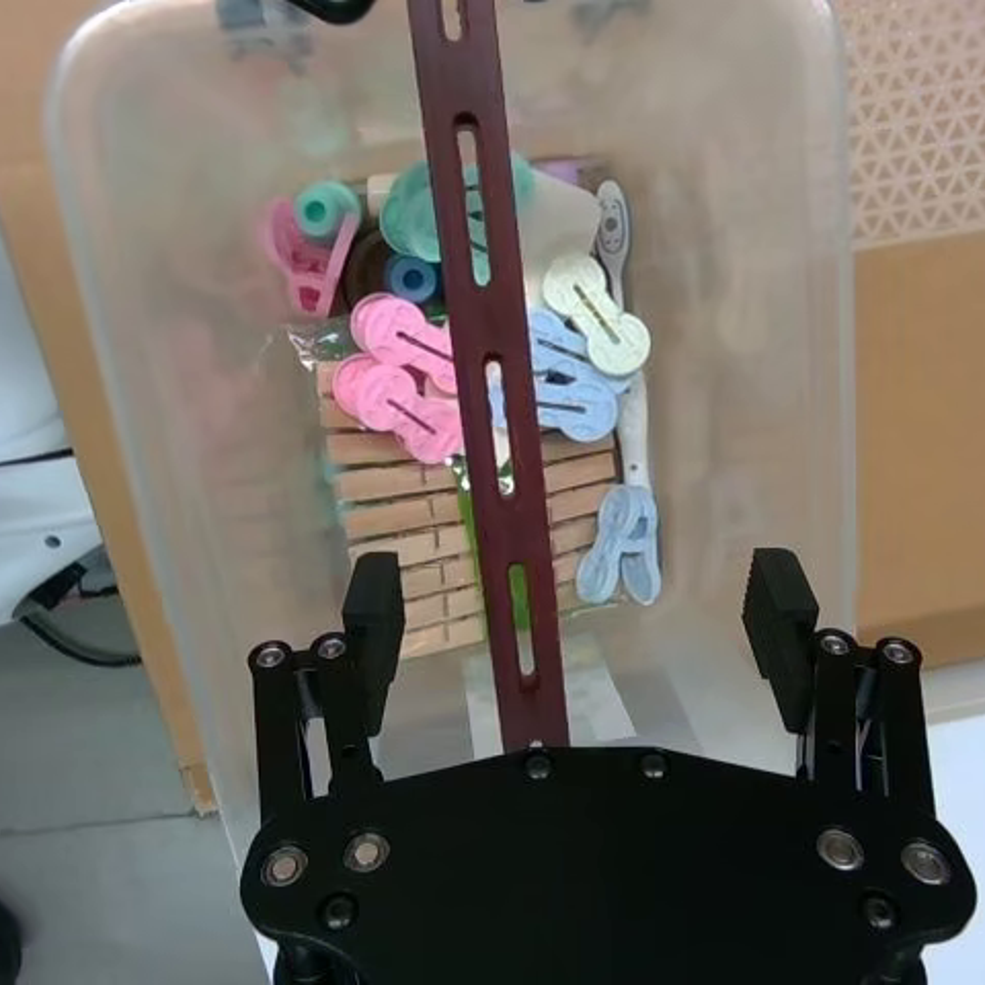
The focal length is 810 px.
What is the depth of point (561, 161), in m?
0.337
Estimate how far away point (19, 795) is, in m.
0.973
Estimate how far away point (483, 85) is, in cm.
17.3
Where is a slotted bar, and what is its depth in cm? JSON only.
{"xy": [462, 87], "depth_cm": 17.2}
